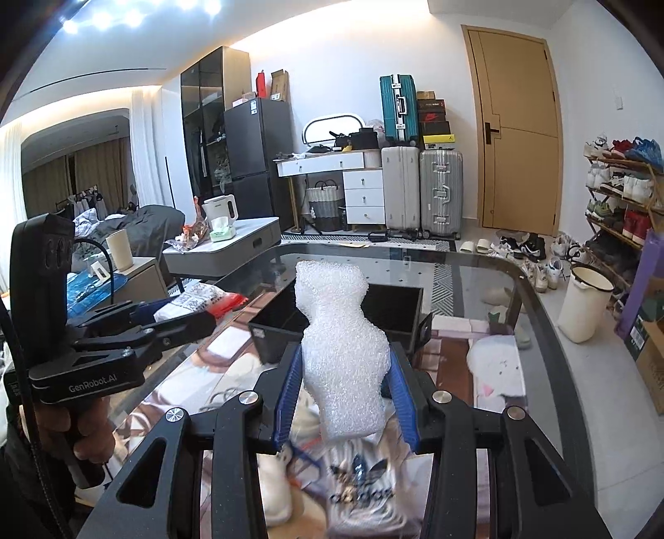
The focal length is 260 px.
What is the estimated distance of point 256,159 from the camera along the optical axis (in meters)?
2.147

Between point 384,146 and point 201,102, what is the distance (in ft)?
7.400

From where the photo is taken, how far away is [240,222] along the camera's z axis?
1600 mm

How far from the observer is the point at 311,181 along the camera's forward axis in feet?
8.019

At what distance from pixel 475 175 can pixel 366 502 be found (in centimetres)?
256.2

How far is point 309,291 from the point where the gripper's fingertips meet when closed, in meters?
0.039

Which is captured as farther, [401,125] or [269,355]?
[401,125]

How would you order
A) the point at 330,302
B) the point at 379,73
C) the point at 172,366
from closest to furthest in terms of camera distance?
the point at 330,302 → the point at 172,366 → the point at 379,73

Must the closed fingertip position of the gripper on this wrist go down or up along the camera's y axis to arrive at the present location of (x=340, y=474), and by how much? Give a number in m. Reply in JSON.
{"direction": "down", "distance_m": 0.106}

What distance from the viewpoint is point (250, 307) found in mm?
441

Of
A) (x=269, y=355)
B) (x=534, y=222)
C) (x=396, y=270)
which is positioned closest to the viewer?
(x=269, y=355)

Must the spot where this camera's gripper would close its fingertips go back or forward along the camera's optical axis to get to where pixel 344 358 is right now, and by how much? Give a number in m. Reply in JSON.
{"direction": "back", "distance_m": 0.025}

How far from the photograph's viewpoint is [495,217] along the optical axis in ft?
7.021

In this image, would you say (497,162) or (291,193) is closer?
(497,162)

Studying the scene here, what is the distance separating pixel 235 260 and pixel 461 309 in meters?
1.136

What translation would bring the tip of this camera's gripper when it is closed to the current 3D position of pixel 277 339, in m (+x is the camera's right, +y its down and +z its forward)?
(-0.070, 0.017, 0.122)

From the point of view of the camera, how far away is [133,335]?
0.366 ft

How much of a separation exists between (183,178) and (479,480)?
11.928 ft

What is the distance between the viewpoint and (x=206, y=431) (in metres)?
0.062

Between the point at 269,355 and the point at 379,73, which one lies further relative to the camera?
the point at 379,73

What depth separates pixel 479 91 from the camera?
157.1 cm

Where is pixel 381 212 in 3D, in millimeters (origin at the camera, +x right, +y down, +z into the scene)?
(313, -637, 2088)

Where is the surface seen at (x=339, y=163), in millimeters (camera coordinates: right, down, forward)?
(-42, -1052, 1977)

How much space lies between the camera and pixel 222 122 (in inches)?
85.13

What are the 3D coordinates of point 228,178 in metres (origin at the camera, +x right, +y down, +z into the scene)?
(-1.277, -1.213, 2.432)

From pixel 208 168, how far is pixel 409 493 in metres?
3.283

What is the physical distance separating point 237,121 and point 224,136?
11.22 inches
